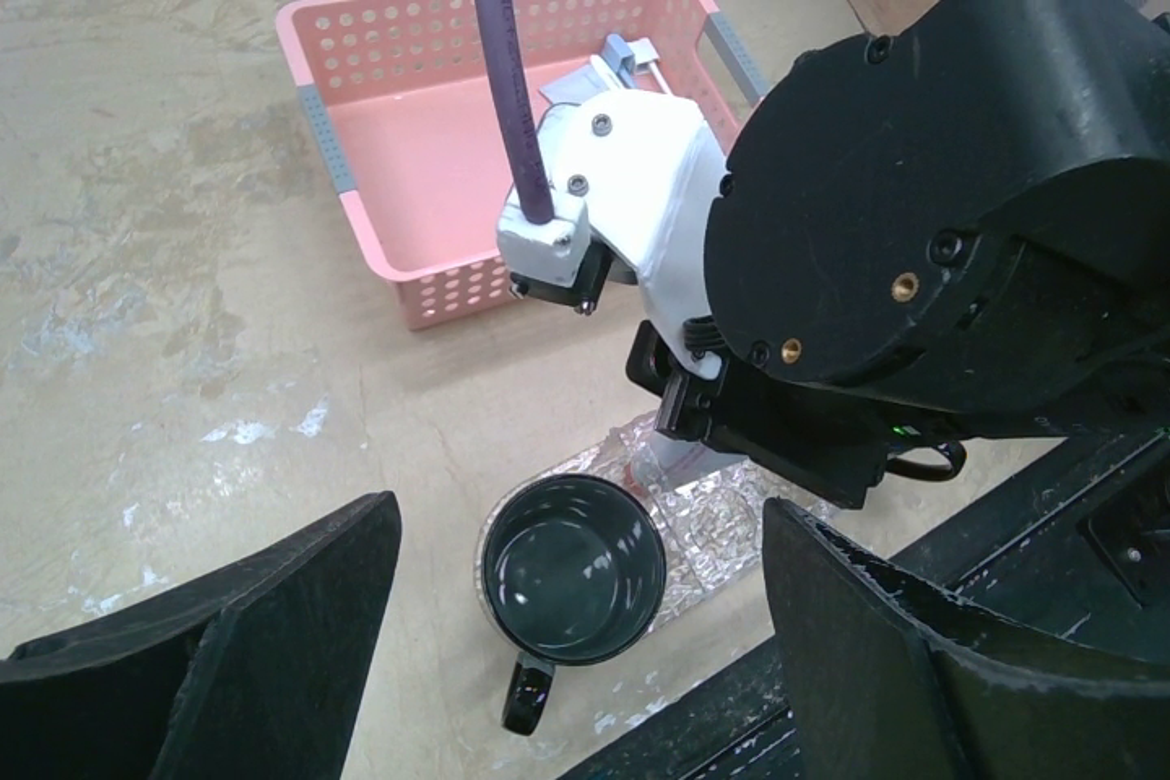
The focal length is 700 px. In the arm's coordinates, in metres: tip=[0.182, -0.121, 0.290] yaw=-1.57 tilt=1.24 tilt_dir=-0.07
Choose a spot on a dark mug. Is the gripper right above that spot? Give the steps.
Dark mug: at (572, 559)
Spot straight below the gripper: (510, 618)
Error right in the image ≈ 0.034 m
Error up in the image ≈ 0.033 m
Image right, in the arm's axes = (cos(yaw), sin(yaw)) = (cos(-1.57), sin(-1.57)) = (0.001, -1.000)
Image up, in the arm's axes = (-sin(yaw), cos(yaw)) = (1.000, 0.001)
Move = error right × image right + error up × image up = 0.034 × (0.001, -1.000) + 0.033 × (1.000, 0.001) = (0.033, -0.034) m
Target = tip + move = (0.182, -0.121) + (0.033, -0.034) = (0.215, -0.155) m
Length of the move = √(0.033² + (-0.034)²) = 0.047 m
Lined up (within 0.02 m)? 0.047 ≥ 0.02, so no
